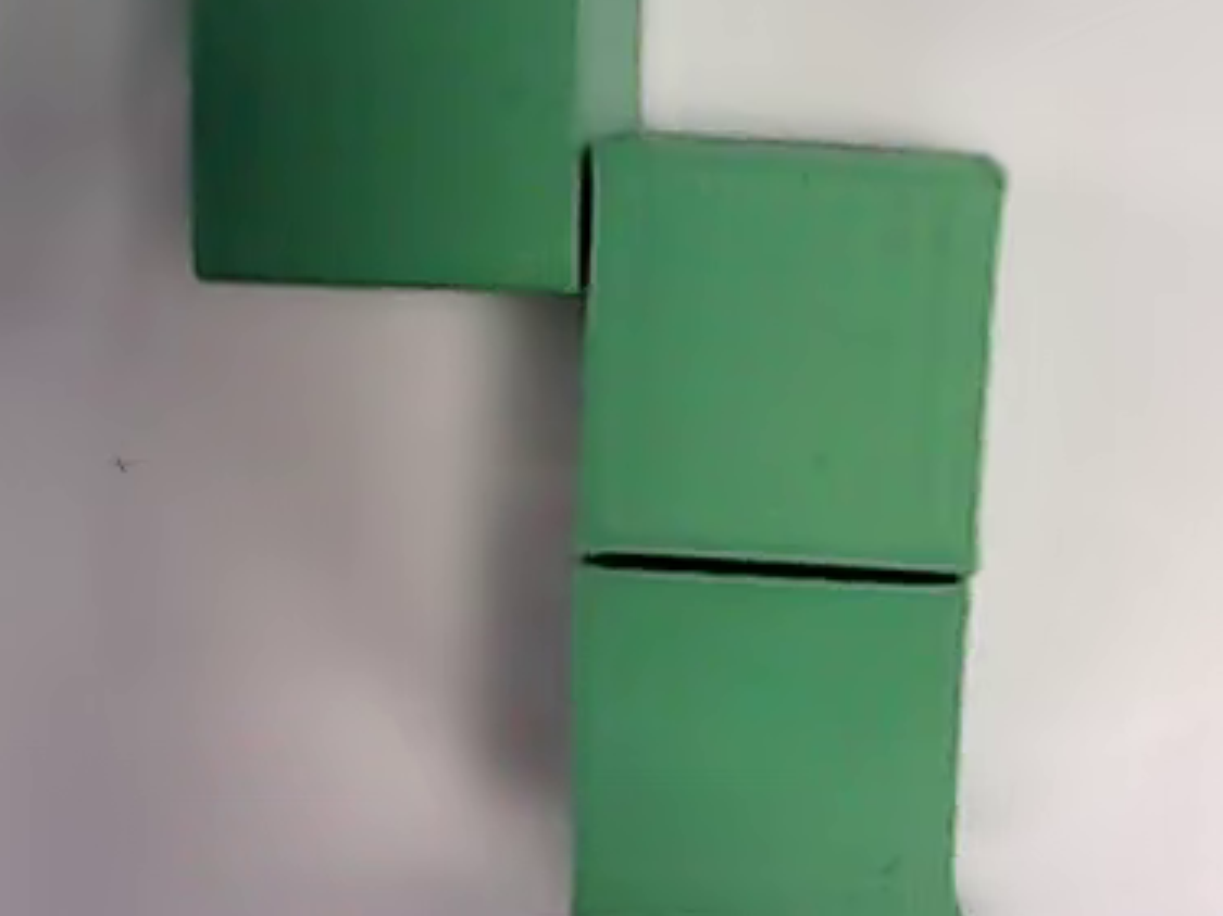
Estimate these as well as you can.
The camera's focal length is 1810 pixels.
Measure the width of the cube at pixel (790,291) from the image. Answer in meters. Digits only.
0.021
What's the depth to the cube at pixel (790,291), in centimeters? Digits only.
9.1
